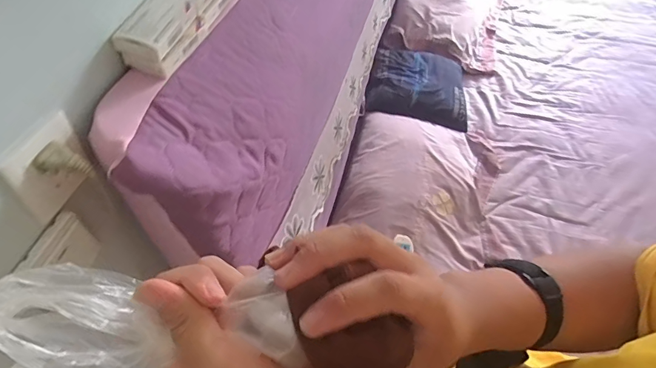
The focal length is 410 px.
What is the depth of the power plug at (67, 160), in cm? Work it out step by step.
Opposite edges: (31, 163), (93, 167)
Actual size ≈ 6.2 cm
Size in pixels = √((93 − 31)² + (167 − 163)²) = 62 px
Depth = focal length × actual size / size in pixels = 410 × 6.2 / 62 = 41.0 cm
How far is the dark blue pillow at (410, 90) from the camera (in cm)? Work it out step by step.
Opposite edges: (367, 83), (466, 105)
Actual size ≈ 36.1 cm
Size in pixels = √((466 − 367)² + (105 − 83)²) = 101 px
Depth = focal length × actual size / size in pixels = 410 × 36.1 / 101 = 146.5 cm
